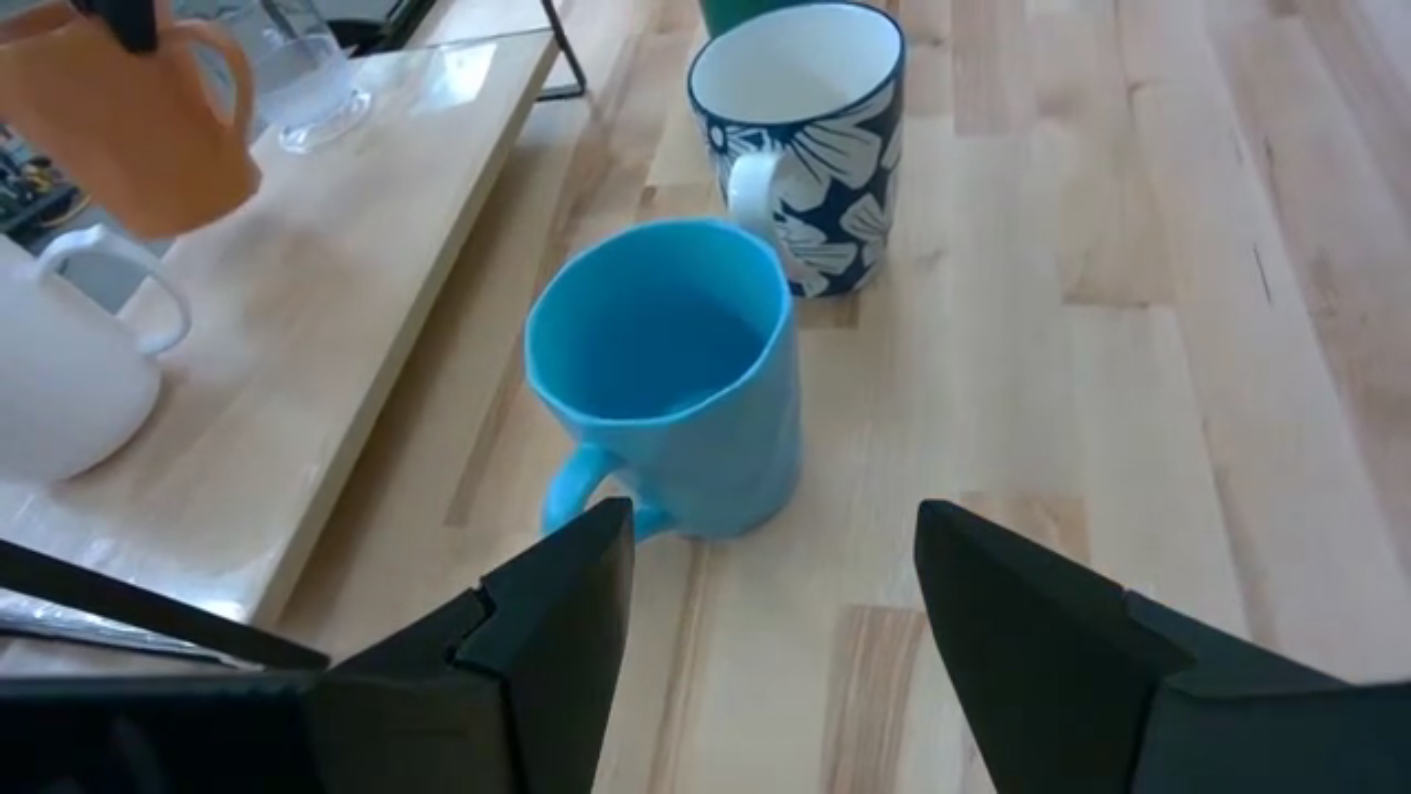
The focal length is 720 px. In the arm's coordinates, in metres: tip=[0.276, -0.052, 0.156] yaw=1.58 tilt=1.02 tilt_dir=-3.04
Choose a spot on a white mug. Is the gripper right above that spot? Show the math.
White mug: pixel (80, 376)
Where the gripper would land: (822, 757)
Error right in the image: about -0.294 m
Error up in the image: about 0.141 m
Image right, in the arm's axes = (cos(yaw), sin(yaw)) = (cos(1.58), sin(1.58)) = (-0.009, 1.000)
Image up, in the arm's axes = (-sin(yaw), cos(yaw)) = (-1.000, -0.009)
Move = error right * image right + error up * image up = -0.294 * (-0.009, 1.000) + 0.141 * (-1.000, -0.009) = (-0.138, -0.295) m
Goal = tip + move = (0.276, -0.052) + (-0.138, -0.295) = (0.138, -0.347) m
Length of the move = sqrt((-0.138)^2 + (-0.295)^2) = 0.326 m
Lined up (within 0.02 m)? 0.326 >= 0.02, so no
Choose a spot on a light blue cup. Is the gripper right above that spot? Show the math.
Light blue cup: pixel (658, 329)
Where the gripper would land: (822, 757)
Error right in the image: about -0.048 m
Error up in the image: about 0.145 m
Image right, in the arm's axes = (cos(yaw), sin(yaw)) = (cos(1.58), sin(1.58)) = (-0.009, 1.000)
Image up, in the arm's axes = (-sin(yaw), cos(yaw)) = (-1.000, -0.009)
Move = error right * image right + error up * image up = -0.048 * (-0.009, 1.000) + 0.145 * (-1.000, -0.009) = (-0.145, -0.049) m
Goal = tip + move = (0.276, -0.052) + (-0.145, -0.049) = (0.131, -0.101) m
Length of the move = sqrt((-0.145)^2 + (-0.049)^2) = 0.153 m
Lined up (within 0.02 m)? 0.153 >= 0.02, so no
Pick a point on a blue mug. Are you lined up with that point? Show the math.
Blue mug: pixel (796, 76)
Where the gripper would land: (822, 757)
Error right in the image: about 0.018 m (measured parallel to the ground, though from here the point appears left of the landing spot)
Error up in the image: about 0.249 m
Image right, in the arm's axes = (cos(yaw), sin(yaw)) = (cos(1.58), sin(1.58)) = (-0.009, 1.000)
Image up, in the arm's axes = (-sin(yaw), cos(yaw)) = (-1.000, -0.009)
Move = error right * image right + error up * image up = 0.018 * (-0.009, 1.000) + 0.249 * (-1.000, -0.009) = (-0.249, 0.016) m
Goal = tip + move = (0.276, -0.052) + (-0.249, 0.016) = (0.027, -0.036) m
Length of the move = sqrt((-0.249)^2 + 0.016^2) = 0.250 m
Lined up (within 0.02 m)? 0.250 >= 0.02, so no
